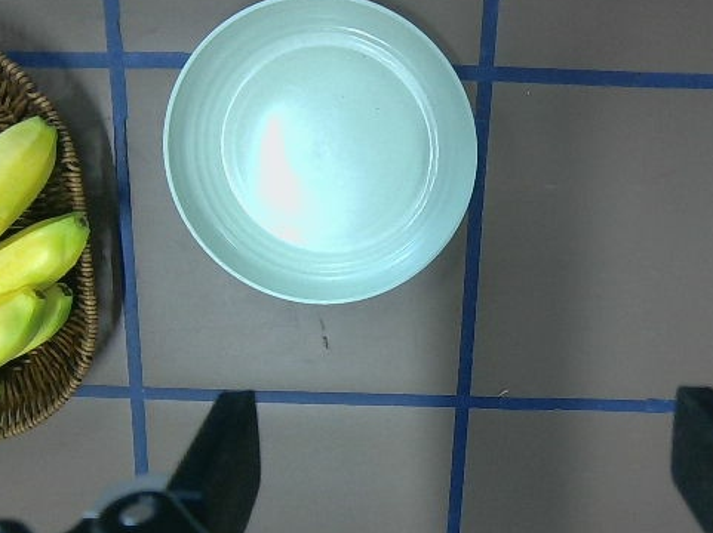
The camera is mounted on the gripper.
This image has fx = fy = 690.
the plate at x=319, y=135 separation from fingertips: 32 cm
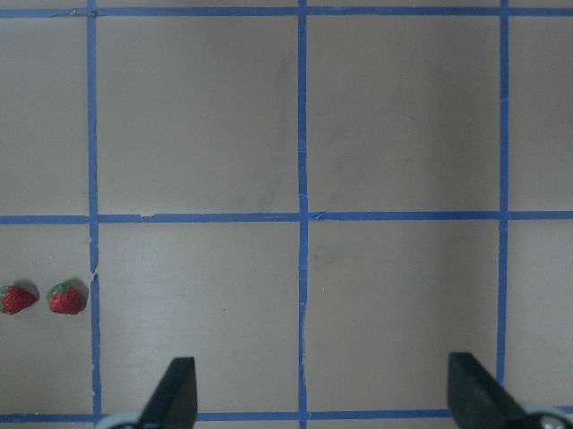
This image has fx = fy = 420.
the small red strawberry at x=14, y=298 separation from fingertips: 44 cm
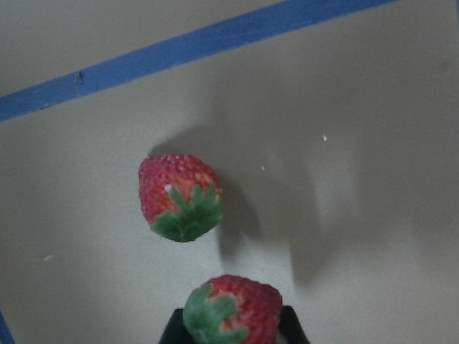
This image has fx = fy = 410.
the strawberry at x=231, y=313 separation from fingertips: 4 cm
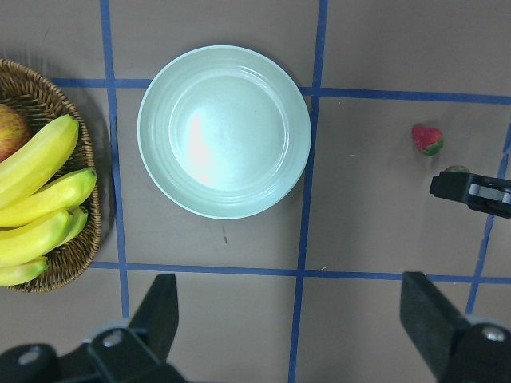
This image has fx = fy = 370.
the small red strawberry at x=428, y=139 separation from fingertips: 33 cm
